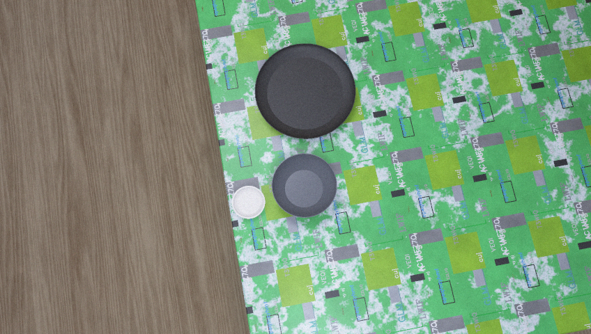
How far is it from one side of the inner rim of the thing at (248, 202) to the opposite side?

About 6.0 cm.

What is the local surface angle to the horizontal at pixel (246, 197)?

About 0 deg.

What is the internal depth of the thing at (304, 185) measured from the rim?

About 3.9 cm.

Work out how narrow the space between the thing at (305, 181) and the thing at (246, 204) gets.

About 2.7 cm.

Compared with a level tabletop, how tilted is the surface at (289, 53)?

About 26 deg.

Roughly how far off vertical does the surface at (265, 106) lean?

About 67 deg.

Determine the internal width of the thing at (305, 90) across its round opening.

About 20.5 cm.

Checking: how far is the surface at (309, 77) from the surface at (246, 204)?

About 29.7 cm.

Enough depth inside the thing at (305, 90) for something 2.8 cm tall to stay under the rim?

No.

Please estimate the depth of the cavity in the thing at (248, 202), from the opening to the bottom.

About 0.9 cm.

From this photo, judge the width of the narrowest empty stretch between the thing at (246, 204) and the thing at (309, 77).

About 12.1 cm.

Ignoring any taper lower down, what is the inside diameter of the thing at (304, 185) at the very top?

About 12.5 cm.

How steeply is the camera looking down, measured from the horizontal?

About 78 deg.

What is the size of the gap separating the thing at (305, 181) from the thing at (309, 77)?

About 3.9 cm.

